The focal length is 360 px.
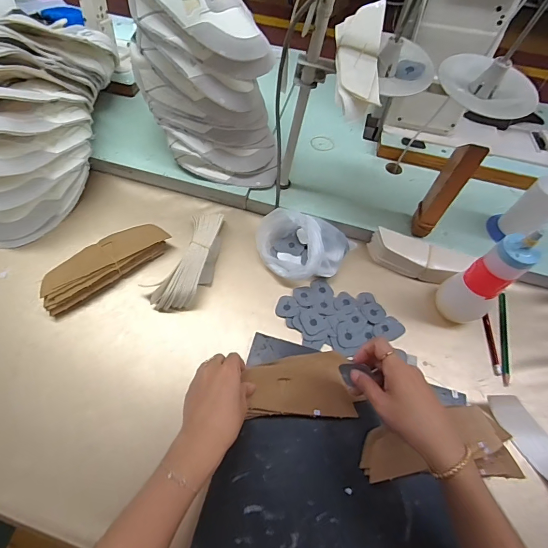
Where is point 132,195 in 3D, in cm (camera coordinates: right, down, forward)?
(-26.8, -14.9, 65.9)

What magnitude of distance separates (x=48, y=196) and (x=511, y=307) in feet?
2.596

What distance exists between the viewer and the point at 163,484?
346 mm

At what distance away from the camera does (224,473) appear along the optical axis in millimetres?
445

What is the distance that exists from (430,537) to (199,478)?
0.934 feet

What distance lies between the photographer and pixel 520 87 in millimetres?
474

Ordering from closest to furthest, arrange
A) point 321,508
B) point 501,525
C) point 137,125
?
1. point 501,525
2. point 321,508
3. point 137,125

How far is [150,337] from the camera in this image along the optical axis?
1.777 ft

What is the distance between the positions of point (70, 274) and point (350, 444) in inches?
18.19

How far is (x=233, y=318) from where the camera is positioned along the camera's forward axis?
57.4cm

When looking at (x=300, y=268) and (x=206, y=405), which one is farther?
(x=300, y=268)

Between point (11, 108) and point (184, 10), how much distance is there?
31.9 cm

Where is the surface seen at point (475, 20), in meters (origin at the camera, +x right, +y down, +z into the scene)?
(0.331, -0.420, 0.592)

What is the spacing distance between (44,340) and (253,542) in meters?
0.388

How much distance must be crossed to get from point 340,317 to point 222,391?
0.826ft

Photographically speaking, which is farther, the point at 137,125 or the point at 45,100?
the point at 137,125

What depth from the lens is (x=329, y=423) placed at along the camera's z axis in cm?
48.4

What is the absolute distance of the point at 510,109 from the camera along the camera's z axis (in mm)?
451

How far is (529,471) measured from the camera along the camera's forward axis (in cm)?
50.4

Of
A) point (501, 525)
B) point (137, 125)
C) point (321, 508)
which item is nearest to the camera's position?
point (501, 525)

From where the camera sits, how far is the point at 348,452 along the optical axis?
472mm

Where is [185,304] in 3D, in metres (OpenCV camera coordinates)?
(-0.139, 0.047, 0.560)
